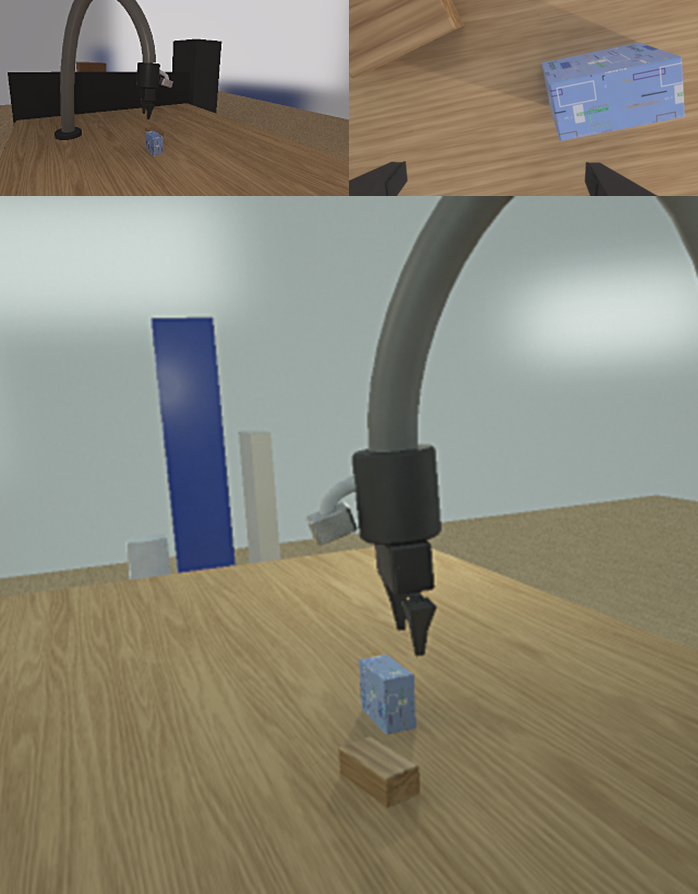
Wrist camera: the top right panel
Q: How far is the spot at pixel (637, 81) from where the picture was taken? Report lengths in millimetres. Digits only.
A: 151
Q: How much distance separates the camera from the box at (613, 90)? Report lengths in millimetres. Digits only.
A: 152
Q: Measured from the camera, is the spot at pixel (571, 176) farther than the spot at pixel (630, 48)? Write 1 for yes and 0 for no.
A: 1
